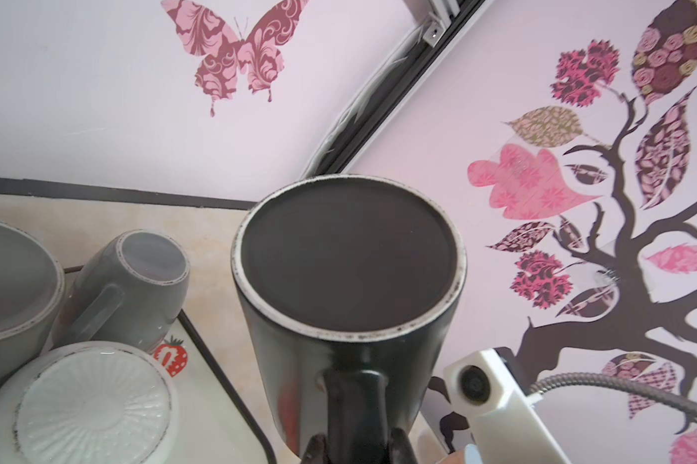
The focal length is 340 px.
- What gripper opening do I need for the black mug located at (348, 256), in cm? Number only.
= 6.2
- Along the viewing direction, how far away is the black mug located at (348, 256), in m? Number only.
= 0.105
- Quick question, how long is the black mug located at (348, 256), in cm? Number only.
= 10.1
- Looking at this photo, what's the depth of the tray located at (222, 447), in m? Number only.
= 0.312
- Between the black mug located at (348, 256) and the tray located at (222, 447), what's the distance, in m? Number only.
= 0.289
